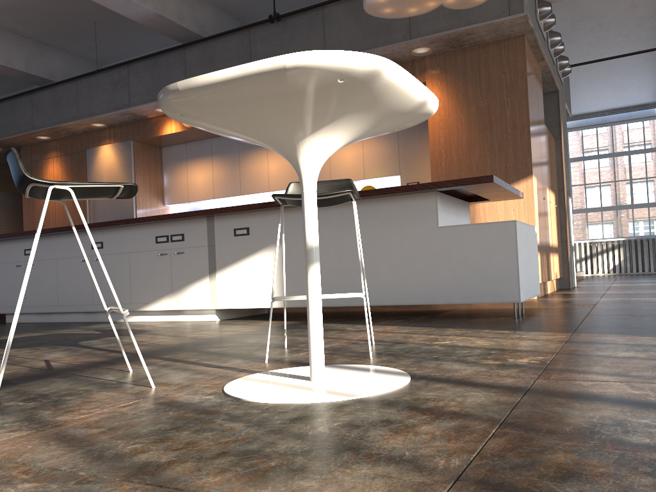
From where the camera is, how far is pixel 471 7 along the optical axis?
502 centimetres

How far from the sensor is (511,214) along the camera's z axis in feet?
19.2

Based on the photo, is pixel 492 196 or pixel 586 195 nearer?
pixel 492 196

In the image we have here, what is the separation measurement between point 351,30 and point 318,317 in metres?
5.01

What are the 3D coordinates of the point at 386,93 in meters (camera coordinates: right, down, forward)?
(0.10, -0.49, 1.68)

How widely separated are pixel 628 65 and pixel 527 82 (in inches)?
241

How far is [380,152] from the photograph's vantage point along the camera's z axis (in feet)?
23.3

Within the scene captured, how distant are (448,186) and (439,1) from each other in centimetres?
199

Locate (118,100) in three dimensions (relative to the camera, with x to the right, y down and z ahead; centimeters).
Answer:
(-317, -215, 770)

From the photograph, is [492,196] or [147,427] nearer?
[147,427]

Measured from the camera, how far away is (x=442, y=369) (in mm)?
2036

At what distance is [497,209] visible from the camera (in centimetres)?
592

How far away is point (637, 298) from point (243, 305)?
11.5 feet

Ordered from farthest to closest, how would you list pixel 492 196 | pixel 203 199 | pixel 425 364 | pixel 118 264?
pixel 203 199 > pixel 118 264 > pixel 492 196 > pixel 425 364

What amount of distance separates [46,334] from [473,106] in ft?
15.0

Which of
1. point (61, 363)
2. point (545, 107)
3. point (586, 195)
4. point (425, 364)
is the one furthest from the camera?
point (586, 195)

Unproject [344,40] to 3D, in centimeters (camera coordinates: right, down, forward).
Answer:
(-8, -237, 617)

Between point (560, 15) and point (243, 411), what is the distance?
8.50m

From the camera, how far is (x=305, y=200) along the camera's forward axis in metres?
1.91

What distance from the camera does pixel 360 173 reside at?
7.24 m

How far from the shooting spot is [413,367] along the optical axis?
211cm

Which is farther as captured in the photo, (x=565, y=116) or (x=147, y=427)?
(x=565, y=116)

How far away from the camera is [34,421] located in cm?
155
